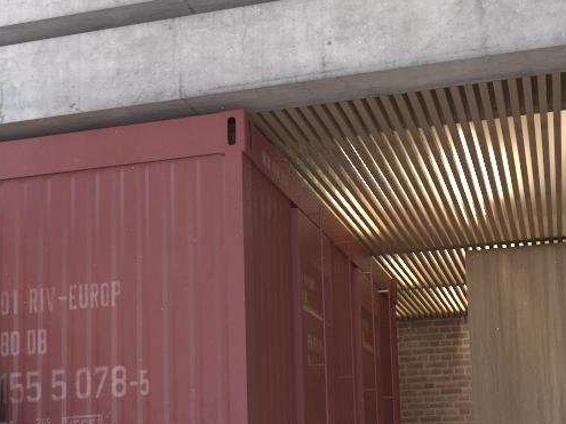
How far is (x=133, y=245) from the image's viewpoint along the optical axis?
522 cm

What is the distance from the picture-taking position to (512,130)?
6.58 m

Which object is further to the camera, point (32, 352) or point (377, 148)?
point (377, 148)

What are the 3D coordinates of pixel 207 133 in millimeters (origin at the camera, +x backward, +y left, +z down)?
(-5243, 390, -399)

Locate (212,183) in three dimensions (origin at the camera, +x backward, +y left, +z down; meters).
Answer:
(-5.19, 0.36, -0.14)

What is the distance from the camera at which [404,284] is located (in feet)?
34.1

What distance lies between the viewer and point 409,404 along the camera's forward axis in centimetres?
1230

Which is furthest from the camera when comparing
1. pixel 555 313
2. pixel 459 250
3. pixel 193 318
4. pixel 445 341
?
pixel 445 341

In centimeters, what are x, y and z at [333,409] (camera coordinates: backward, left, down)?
(-660, -34, 132)

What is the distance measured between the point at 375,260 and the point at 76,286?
14.5 ft

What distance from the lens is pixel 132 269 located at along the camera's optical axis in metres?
5.19

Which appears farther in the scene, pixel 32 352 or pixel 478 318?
pixel 478 318

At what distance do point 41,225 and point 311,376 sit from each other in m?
1.87

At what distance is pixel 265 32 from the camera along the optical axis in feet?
17.0

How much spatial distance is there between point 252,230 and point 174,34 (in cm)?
109

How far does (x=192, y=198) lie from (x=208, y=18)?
3.02 feet

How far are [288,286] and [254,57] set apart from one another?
144 centimetres

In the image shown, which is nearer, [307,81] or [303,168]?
[307,81]

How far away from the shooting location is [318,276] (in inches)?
259

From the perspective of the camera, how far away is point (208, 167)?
17.1ft

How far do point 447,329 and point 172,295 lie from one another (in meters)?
7.82

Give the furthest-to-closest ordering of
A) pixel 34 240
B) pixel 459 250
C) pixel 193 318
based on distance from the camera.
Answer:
pixel 459 250, pixel 34 240, pixel 193 318

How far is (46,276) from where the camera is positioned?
5.33 metres
